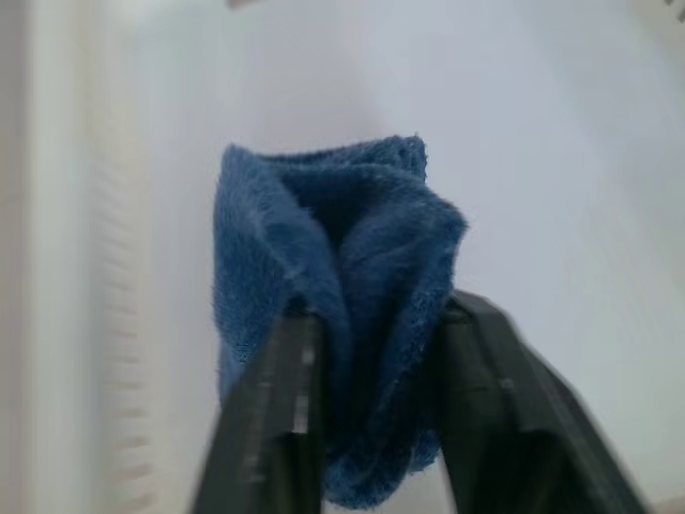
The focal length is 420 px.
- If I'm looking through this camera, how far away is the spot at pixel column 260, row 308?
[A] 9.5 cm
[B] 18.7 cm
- A
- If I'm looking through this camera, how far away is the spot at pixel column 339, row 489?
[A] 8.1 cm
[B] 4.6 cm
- A
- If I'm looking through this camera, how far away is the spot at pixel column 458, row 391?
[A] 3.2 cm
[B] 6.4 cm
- B
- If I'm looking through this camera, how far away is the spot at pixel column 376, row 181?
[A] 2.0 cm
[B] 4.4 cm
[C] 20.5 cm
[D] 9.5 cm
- D
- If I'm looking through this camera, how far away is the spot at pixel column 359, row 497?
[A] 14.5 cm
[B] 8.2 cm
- B
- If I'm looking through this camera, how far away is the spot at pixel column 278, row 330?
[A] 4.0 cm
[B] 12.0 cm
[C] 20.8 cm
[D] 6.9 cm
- D
